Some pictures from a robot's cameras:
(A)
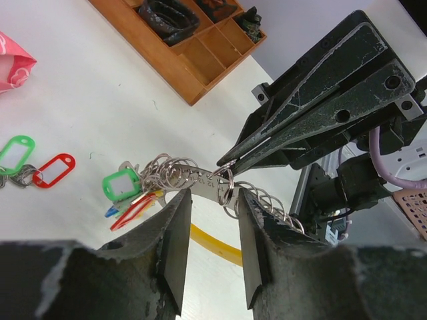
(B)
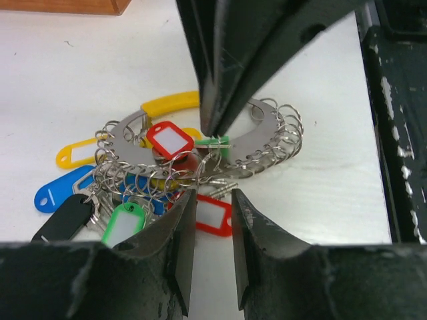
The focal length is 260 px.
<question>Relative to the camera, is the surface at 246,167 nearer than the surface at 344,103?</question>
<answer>Yes</answer>
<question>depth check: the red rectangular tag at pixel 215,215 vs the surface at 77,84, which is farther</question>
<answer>The surface at 77,84</answer>
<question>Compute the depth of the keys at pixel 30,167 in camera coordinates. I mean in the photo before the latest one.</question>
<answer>26.7 cm</answer>
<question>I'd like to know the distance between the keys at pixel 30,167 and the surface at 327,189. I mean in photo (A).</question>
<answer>47.9 cm</answer>
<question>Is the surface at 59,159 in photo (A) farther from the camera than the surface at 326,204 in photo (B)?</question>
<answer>Yes</answer>
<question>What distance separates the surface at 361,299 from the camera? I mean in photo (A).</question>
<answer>2.9 cm</answer>
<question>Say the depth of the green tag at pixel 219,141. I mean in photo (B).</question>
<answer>16.2 cm</answer>
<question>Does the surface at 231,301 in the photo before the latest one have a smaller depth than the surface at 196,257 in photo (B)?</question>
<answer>No</answer>
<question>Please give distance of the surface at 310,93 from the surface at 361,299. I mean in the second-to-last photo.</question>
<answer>14.9 cm</answer>
